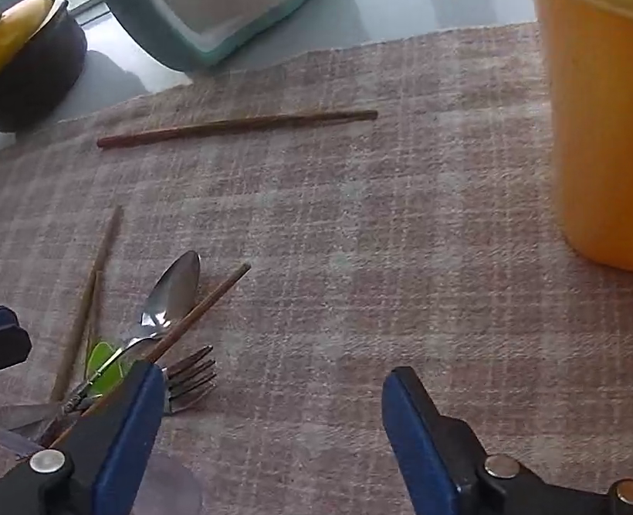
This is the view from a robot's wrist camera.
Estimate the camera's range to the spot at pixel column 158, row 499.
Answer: 0.195 m.
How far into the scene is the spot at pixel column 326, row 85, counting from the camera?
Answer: 0.270 m.
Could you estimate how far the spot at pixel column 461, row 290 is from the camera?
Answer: 0.190 m.
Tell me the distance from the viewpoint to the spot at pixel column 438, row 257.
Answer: 0.200 m.
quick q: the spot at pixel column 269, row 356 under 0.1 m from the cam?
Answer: No.
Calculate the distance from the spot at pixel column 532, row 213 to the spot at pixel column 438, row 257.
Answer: 0.047 m.
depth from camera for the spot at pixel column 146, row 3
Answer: 0.239 m.
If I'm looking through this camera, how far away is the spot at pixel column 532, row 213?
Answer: 0.191 m.
